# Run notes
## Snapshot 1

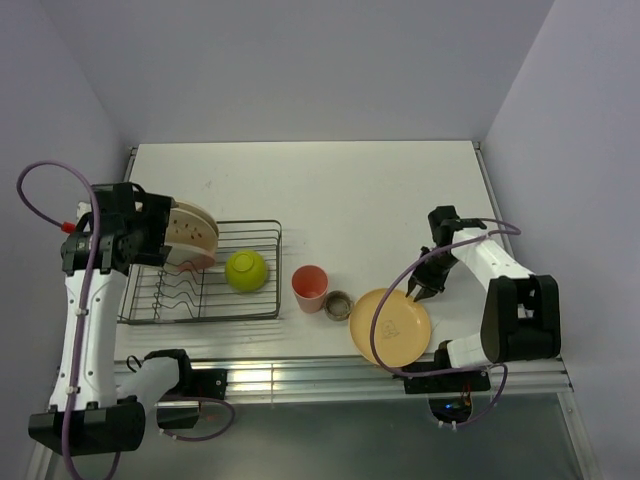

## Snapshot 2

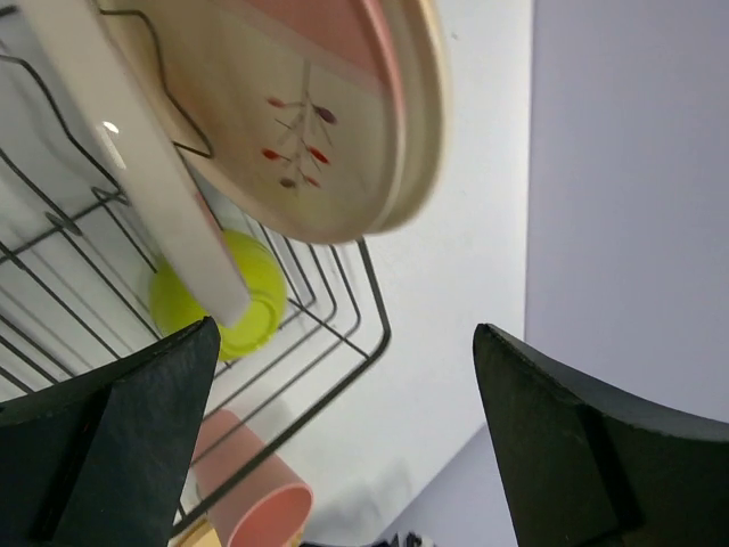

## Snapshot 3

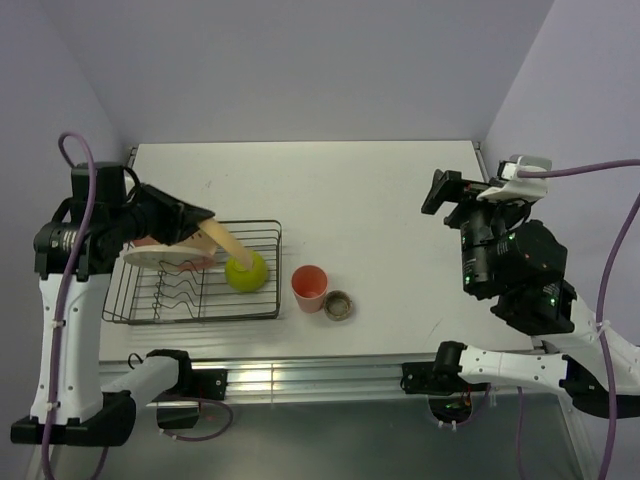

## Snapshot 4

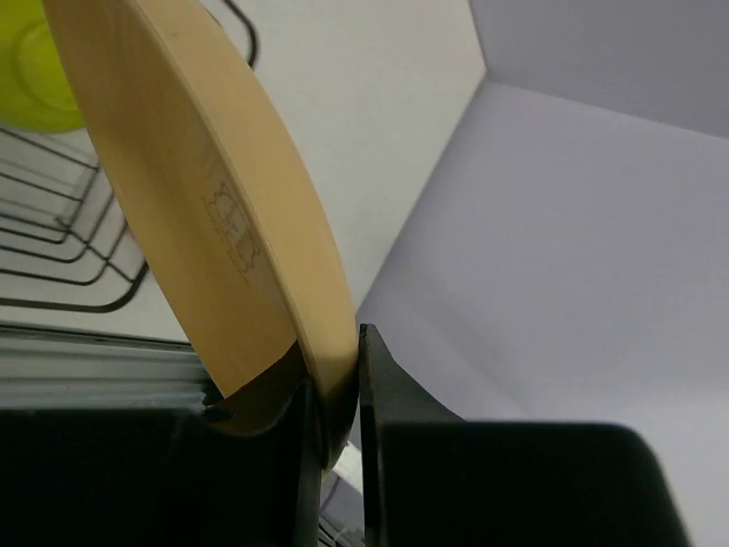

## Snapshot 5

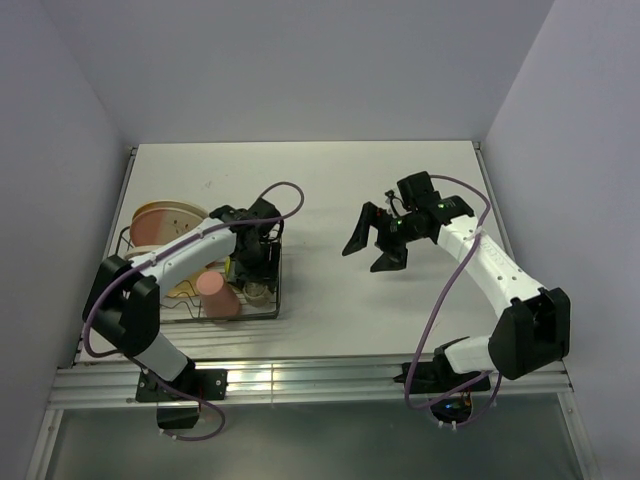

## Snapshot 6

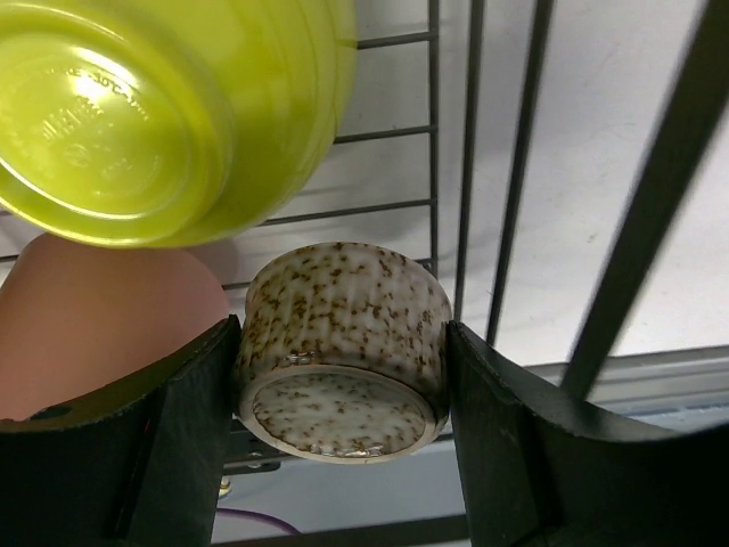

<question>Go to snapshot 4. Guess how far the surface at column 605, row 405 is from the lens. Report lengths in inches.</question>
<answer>30.4 inches.</answer>
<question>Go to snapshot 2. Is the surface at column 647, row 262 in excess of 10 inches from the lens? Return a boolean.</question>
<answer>True</answer>
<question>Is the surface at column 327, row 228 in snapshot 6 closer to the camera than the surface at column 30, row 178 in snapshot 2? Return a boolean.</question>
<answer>True</answer>
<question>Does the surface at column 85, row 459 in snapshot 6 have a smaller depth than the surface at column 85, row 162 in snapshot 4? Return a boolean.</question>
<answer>True</answer>
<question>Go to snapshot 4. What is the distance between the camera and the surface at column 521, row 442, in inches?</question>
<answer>1.3 inches.</answer>
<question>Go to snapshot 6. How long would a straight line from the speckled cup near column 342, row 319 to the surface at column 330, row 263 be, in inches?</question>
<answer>0.8 inches.</answer>
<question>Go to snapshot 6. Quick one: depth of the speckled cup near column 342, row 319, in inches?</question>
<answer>4.5 inches.</answer>
